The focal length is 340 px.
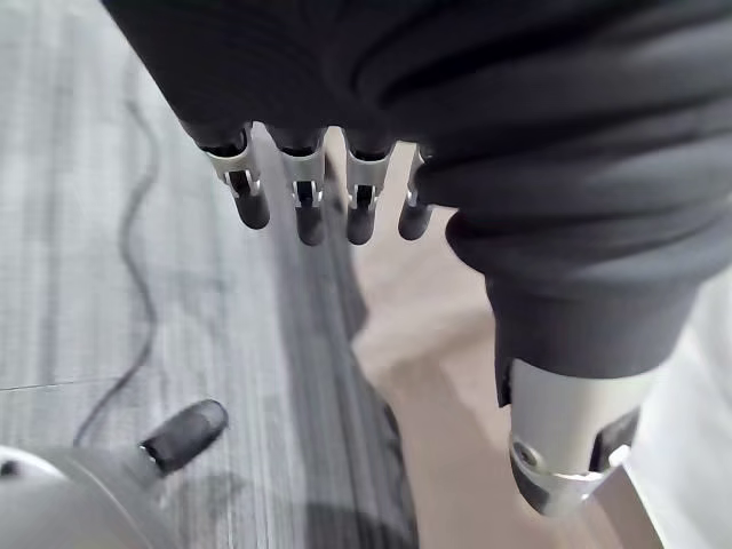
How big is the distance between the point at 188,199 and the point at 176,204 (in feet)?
0.078

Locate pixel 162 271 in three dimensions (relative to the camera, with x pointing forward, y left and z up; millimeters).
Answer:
(649, 397, 27)

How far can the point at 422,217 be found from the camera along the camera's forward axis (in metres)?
0.183

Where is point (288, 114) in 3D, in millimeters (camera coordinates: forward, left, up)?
(84, 21, 42)

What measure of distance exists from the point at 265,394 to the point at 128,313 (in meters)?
0.275

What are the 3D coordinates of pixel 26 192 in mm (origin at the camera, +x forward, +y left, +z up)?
(607, 616, 165)

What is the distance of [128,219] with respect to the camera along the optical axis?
658mm

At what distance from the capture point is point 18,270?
0.562m

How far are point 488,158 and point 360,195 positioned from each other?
11.9cm

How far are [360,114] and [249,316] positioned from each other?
661mm

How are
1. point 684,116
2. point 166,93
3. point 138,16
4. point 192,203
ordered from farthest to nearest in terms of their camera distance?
point 192,203 > point 166,93 > point 138,16 > point 684,116

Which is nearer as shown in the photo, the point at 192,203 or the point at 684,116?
the point at 684,116

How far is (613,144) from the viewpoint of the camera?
0.048 meters

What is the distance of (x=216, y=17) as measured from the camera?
0.062 m

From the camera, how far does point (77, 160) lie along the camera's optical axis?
66.1 centimetres

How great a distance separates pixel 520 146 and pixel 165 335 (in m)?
0.693

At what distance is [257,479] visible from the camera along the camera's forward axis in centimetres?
59.0

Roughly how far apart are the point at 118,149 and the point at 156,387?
0.483 metres

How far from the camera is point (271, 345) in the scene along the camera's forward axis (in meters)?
0.678

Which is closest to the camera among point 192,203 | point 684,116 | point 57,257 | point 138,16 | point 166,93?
point 684,116

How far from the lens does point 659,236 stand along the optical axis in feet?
0.174

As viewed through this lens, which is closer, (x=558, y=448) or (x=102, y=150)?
(x=558, y=448)

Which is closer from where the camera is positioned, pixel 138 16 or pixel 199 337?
pixel 138 16
